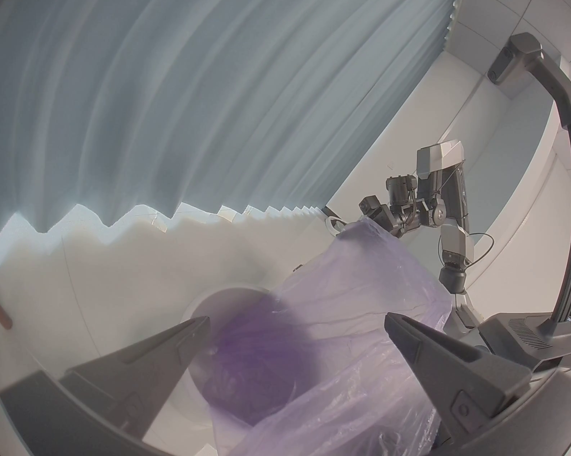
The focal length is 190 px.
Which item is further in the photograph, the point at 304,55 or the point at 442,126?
the point at 442,126

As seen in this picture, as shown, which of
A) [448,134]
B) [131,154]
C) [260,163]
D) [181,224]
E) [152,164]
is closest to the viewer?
[131,154]

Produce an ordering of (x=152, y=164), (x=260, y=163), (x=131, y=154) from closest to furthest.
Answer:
1. (x=131, y=154)
2. (x=152, y=164)
3. (x=260, y=163)

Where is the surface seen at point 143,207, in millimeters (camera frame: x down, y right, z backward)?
(-69, -486, -549)

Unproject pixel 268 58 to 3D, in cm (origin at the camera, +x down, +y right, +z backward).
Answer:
(-56.5, -6.3, -48.5)

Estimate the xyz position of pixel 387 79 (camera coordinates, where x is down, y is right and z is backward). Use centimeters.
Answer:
(-102.2, 68.8, -95.6)

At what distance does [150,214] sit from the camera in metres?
0.571

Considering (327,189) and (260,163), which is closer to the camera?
(260,163)

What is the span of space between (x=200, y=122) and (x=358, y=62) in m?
0.816

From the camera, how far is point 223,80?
41.3cm

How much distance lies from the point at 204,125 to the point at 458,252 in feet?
2.622

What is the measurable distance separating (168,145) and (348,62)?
2.708 feet

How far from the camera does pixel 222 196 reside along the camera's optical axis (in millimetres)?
744

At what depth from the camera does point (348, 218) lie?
2053 millimetres

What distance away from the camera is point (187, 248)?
604 millimetres

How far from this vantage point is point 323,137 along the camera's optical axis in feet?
3.311

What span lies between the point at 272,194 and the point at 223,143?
19.48 inches

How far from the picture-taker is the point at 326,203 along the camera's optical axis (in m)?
2.119

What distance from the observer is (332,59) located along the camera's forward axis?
585 mm

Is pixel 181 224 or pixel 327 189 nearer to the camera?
pixel 181 224

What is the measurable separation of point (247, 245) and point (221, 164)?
36.4 centimetres

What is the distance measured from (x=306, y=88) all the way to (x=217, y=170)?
1.643ft

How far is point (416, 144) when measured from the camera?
5.280 feet
